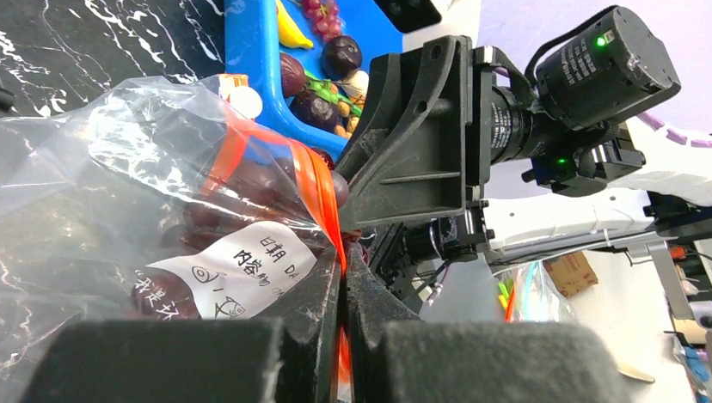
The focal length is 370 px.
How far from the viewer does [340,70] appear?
571 millimetres

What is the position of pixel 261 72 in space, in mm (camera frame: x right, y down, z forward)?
(-83, -114, 327)

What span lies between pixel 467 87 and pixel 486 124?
0.083ft

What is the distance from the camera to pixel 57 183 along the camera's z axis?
0.274 metres

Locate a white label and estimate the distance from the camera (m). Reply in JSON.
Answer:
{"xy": [234, 272], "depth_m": 0.152}

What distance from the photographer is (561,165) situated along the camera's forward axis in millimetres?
295

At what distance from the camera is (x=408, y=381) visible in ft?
0.101

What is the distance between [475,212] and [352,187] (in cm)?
38.7

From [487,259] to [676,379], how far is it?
6.933 feet

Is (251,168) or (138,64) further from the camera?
(138,64)

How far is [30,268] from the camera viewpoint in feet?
0.850

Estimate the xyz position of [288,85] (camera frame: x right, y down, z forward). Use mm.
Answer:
(-83, -143, 457)

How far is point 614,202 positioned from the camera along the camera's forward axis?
47.9 cm

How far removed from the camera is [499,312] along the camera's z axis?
846 millimetres

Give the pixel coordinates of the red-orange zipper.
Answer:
[321,191]

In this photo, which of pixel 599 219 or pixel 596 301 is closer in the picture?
pixel 599 219

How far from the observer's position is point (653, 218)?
0.458 meters

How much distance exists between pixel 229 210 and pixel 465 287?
27.11 inches

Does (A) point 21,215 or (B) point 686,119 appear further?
(B) point 686,119
